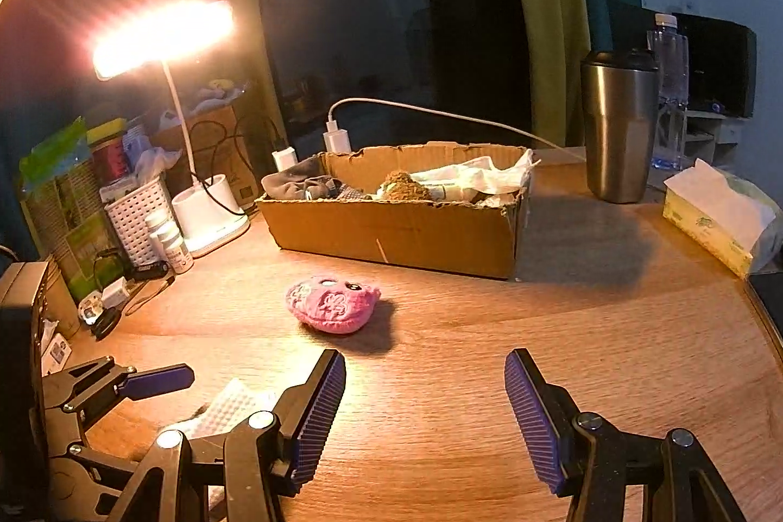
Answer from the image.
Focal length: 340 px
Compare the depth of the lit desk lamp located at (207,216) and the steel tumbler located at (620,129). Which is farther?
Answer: the lit desk lamp
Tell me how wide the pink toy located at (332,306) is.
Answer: 4.0 cm
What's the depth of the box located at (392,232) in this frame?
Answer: 26.5 cm
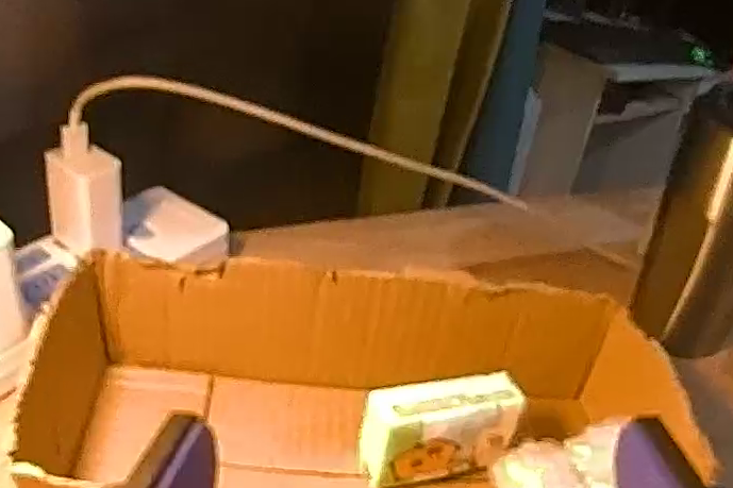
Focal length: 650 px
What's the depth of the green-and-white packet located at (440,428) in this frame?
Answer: 25.8 cm
